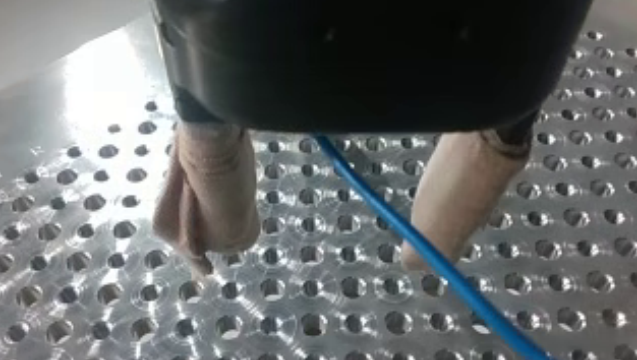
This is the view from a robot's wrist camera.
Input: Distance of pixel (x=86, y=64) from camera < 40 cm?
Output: Yes
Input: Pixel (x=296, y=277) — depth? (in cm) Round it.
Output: About 22 cm from the camera.
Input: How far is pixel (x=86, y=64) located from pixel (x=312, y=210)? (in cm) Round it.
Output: roughly 14 cm
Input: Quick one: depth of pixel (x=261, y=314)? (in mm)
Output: 207 mm from the camera.
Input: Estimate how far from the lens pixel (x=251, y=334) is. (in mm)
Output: About 202 mm from the camera.
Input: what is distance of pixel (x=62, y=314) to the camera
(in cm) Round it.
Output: 21 cm.
